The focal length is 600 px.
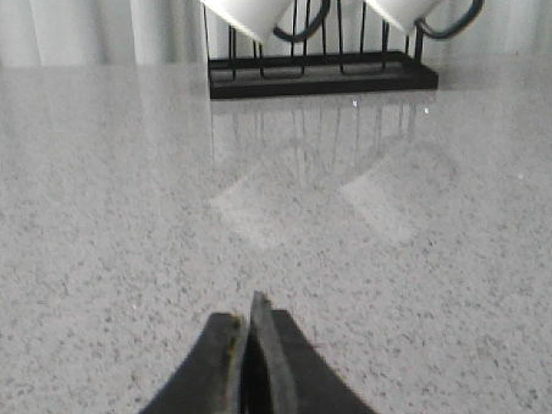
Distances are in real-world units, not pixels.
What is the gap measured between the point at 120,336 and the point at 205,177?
6.90 inches

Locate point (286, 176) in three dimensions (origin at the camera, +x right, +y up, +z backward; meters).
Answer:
(0.007, 0.020, -0.400)

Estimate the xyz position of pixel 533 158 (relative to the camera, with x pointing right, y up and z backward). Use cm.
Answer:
(17.6, 3.3, -42.7)

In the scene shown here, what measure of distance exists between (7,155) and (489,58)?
1.812 ft

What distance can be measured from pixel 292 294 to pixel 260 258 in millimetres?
36

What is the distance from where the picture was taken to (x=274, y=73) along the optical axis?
647 mm

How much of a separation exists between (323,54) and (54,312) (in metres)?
0.50

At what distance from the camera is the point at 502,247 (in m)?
0.31

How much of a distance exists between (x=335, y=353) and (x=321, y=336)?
0.039 ft

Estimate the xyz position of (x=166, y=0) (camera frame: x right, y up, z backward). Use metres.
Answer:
(-0.130, 0.244, -0.714)

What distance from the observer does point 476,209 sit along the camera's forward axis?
352mm

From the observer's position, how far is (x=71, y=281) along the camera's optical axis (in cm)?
28.2

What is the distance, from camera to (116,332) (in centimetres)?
24.5

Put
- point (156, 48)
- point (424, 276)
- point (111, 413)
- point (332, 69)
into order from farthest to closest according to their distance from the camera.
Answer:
point (156, 48) → point (332, 69) → point (424, 276) → point (111, 413)

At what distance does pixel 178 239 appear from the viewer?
1.047ft

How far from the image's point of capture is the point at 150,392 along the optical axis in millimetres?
213

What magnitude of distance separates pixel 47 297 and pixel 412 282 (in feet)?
0.55

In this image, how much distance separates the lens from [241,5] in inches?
20.05

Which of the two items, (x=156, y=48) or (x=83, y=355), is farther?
(x=156, y=48)

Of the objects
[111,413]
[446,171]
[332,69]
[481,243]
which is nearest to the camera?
[111,413]

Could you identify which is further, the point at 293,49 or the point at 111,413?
the point at 293,49

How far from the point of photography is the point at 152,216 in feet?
1.14

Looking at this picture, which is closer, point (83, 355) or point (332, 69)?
point (83, 355)
